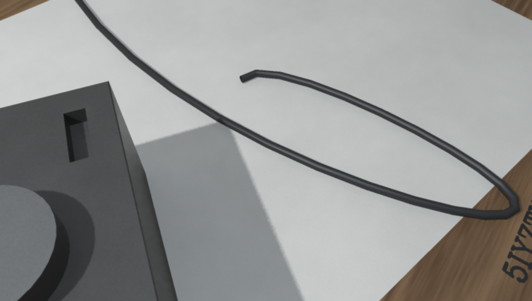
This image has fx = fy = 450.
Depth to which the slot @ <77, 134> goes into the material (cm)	0.7 centimeters
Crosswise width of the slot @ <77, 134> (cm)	0.8 centimeters
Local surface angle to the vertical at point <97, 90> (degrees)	90 degrees
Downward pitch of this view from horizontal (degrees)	53 degrees
